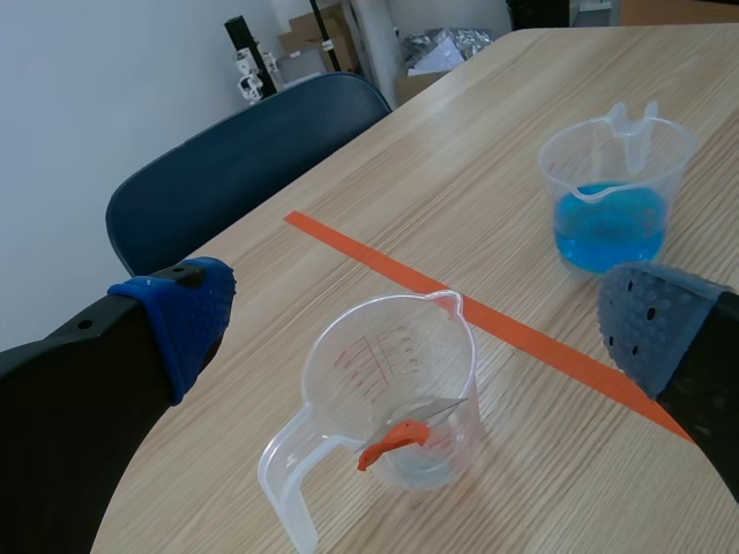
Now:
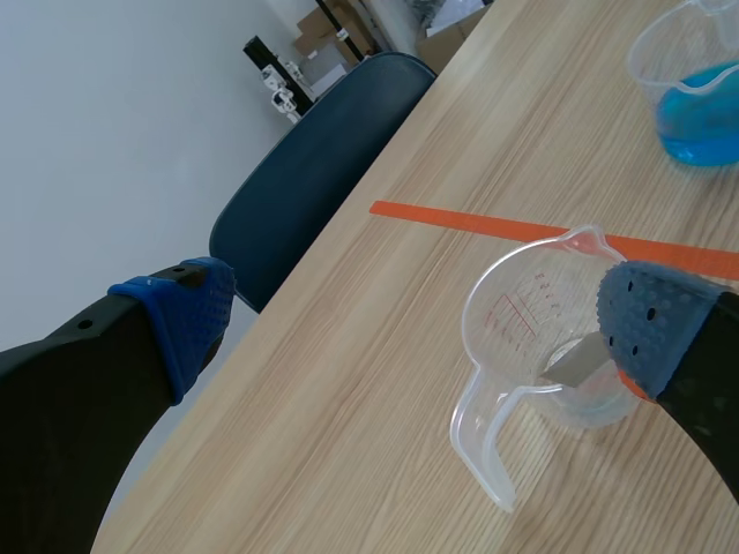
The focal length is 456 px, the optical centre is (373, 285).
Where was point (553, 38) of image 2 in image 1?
[500, 113]
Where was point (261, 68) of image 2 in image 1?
[237, 49]
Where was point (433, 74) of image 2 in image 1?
[388, 109]
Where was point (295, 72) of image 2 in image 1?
[271, 64]
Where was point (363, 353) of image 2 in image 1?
[225, 359]
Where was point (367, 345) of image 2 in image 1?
[233, 352]
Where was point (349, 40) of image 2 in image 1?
[332, 53]
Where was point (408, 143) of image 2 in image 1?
[343, 165]
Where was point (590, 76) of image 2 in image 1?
[519, 157]
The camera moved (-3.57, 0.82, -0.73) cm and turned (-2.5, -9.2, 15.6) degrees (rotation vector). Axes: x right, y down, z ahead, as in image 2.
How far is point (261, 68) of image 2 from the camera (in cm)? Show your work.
Match in image 1: (237, 49)
Lens distortion: small
Without the rotation = (237, 49) rotated by (2.5, 9.2, -15.6) degrees = (252, 70)
Parallax in x = 252 - 261 = -9 px, too small to triangulate
Depth by eye ~ 168.7 cm
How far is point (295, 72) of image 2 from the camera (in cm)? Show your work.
Match in image 1: (271, 64)
Lens distortion: small
Without the rotation = (271, 64) rotated by (2.5, 9.2, -15.6) degrees = (287, 73)
Parallax in x = 287 - 295 = -8 px, too small to triangulate
Depth by eye ~ 183.3 cm
